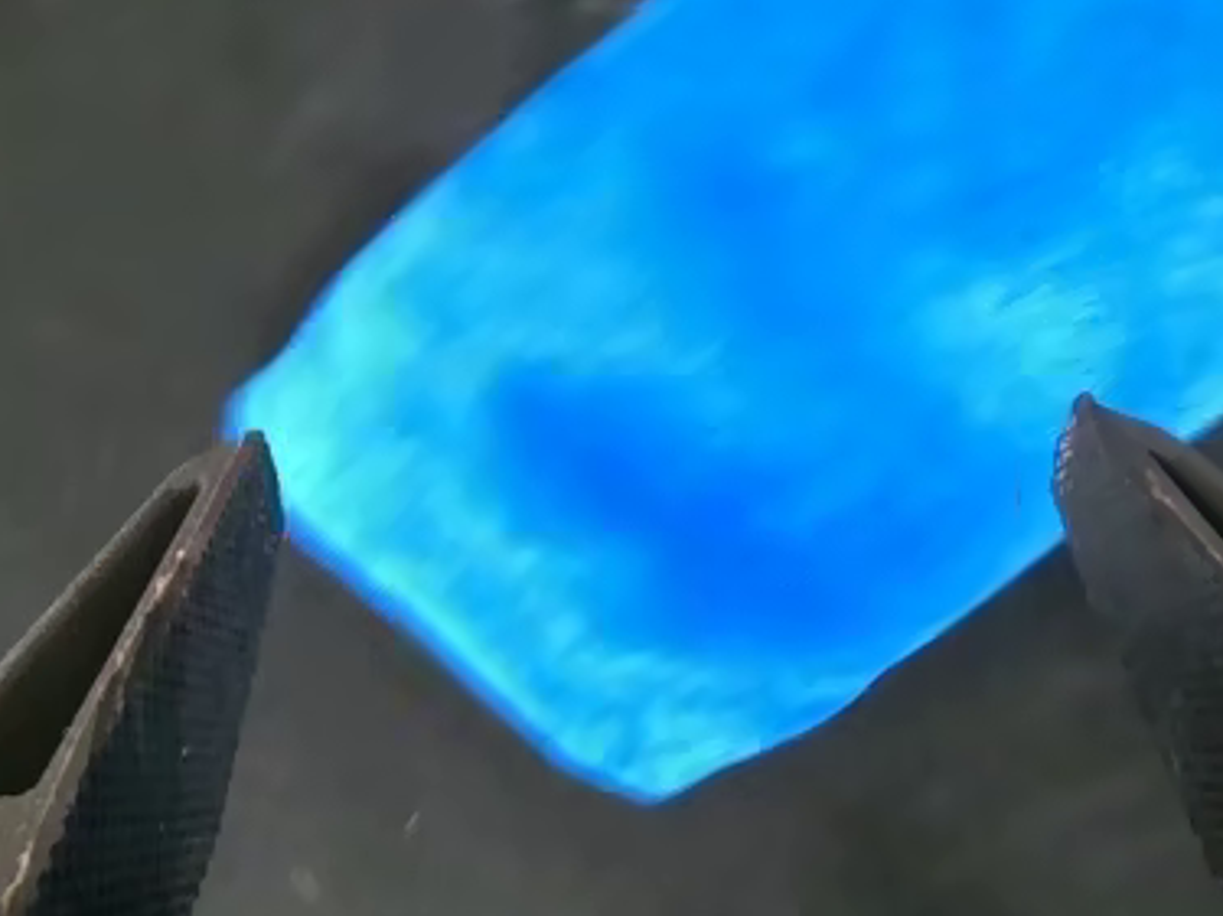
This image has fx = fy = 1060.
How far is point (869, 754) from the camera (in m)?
0.229
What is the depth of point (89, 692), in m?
0.086
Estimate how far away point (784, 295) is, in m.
0.157
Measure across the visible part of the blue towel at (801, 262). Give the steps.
True span ≈ 10.9 cm
Edges: (624, 27), (1028, 563)
Apparent span = √((1028 − 624)² + (563 − 27)²) = 671 px
